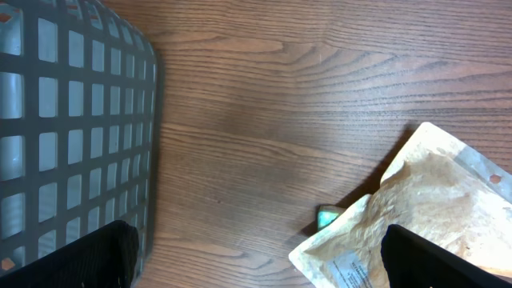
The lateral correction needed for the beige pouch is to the right.
